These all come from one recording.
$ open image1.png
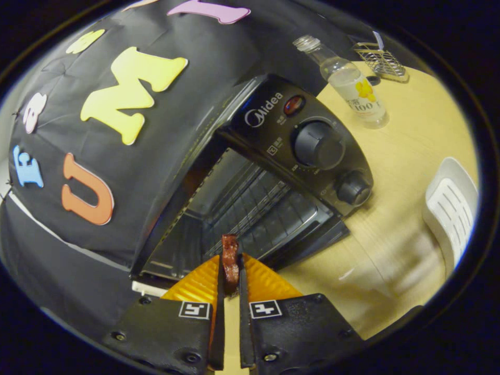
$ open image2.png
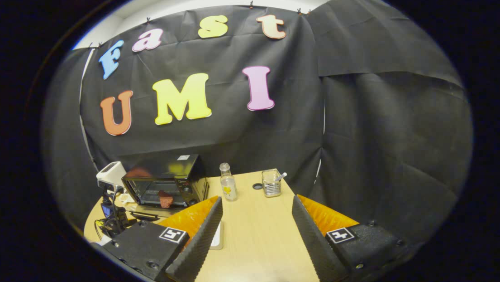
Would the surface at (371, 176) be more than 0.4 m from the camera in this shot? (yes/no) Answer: Yes.
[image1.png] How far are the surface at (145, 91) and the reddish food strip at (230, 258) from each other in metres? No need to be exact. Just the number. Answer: 0.52
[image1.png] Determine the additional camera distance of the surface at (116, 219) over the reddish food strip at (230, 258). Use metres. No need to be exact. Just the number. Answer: 0.39
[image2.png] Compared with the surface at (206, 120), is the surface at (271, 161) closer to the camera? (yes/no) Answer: No.
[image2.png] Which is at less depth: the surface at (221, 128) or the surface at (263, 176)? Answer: surface at (263, 176)
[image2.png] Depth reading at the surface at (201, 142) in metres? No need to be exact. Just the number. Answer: 0.80
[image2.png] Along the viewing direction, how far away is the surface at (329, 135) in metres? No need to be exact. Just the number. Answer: 0.85
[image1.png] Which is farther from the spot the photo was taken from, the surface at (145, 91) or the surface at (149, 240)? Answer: surface at (145, 91)
